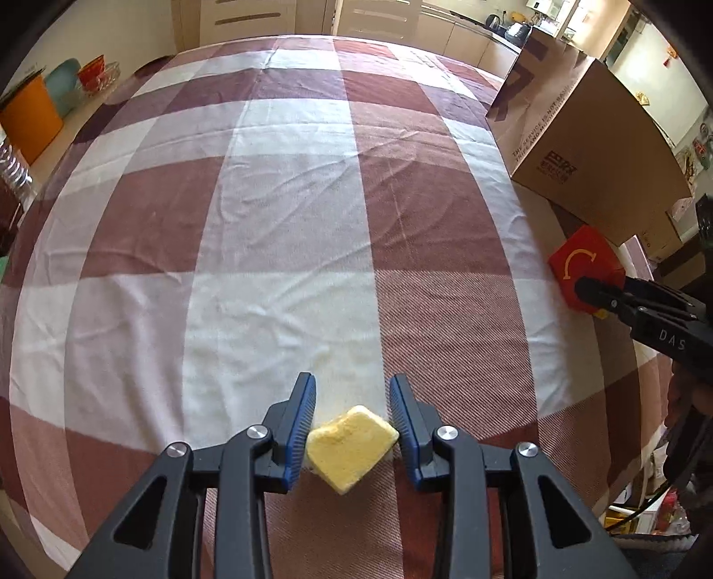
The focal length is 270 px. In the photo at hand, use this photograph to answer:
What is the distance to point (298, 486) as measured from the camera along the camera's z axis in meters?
0.109

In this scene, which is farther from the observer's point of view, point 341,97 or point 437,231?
point 341,97

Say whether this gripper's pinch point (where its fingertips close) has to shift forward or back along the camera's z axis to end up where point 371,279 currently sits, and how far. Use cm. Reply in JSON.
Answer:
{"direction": "forward", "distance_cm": 2.3}

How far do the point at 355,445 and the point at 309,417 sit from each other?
0.072 feet

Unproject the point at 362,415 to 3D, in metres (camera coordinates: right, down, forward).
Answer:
(0.004, 0.040, 0.096)

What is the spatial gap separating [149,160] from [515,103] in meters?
0.376

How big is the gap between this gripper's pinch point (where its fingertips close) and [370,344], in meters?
0.021

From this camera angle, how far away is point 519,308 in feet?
0.538

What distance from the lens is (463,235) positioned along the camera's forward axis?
177 mm

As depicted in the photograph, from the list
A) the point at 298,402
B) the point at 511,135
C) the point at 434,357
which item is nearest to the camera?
the point at 298,402

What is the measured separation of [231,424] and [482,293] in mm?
164

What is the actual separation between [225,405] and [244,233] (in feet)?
0.322

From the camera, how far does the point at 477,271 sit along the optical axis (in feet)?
0.551

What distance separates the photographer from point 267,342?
0.432 feet

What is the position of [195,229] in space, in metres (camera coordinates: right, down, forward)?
(-0.098, -0.049, 0.147)

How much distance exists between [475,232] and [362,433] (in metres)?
0.159

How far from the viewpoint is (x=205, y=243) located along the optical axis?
14.5 centimetres

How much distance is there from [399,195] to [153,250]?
17.0cm

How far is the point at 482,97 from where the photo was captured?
0.980ft

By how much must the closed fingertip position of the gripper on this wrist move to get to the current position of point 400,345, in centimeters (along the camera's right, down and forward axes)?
(2.6, -1.5, 1.2)

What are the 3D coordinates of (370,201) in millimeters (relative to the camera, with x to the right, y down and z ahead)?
(13, -71, 173)

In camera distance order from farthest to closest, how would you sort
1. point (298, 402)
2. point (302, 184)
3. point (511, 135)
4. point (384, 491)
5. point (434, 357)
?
point (511, 135) → point (302, 184) → point (434, 357) → point (384, 491) → point (298, 402)

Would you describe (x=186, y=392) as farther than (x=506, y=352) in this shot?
No

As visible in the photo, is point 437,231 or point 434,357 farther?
point 437,231

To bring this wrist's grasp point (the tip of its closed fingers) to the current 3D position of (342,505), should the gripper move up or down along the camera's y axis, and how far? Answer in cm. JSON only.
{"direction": "down", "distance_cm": 6.2}

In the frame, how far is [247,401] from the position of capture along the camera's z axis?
120 mm

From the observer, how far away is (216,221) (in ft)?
0.496
